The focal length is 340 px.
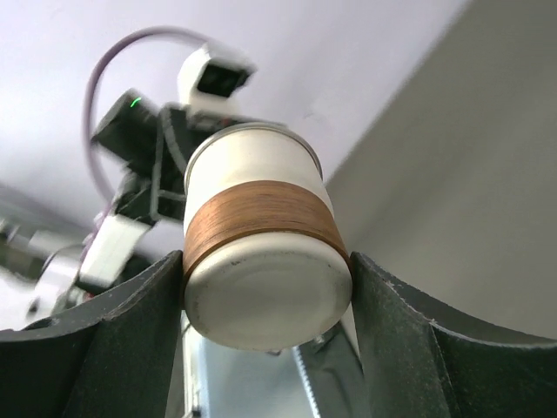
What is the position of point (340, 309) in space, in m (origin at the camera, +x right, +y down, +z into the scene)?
(0.024, 0.037, 0.129)

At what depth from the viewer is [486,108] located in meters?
0.567

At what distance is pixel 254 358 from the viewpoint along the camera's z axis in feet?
2.658

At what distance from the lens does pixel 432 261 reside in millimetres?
537

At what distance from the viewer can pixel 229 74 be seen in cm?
32.2

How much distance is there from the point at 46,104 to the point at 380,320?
797 mm

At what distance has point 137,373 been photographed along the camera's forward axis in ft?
0.299

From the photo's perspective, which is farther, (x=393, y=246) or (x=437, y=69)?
(x=437, y=69)

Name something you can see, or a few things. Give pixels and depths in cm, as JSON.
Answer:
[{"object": "cup", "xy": [256, 192], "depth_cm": 12.4}]

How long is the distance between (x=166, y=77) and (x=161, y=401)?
70.0cm

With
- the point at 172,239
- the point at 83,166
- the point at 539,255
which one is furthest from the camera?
the point at 172,239

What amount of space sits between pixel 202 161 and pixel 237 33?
640 mm

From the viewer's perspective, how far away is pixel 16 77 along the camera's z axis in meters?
0.638

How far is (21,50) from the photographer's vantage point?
61.7 centimetres

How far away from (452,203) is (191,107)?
437 millimetres

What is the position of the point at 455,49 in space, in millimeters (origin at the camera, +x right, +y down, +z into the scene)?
(357, -328, 680)

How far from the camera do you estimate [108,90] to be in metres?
0.685

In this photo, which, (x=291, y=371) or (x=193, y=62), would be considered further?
(x=291, y=371)
